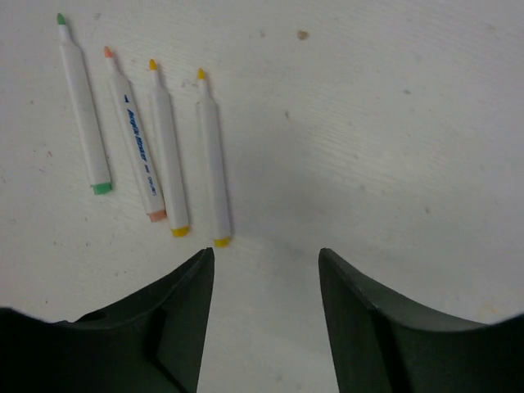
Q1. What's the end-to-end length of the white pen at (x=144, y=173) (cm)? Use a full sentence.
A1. The real-world length of the white pen at (x=144, y=173) comes to approximately 11 centimeters.

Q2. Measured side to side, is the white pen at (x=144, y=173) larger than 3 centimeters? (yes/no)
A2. No.

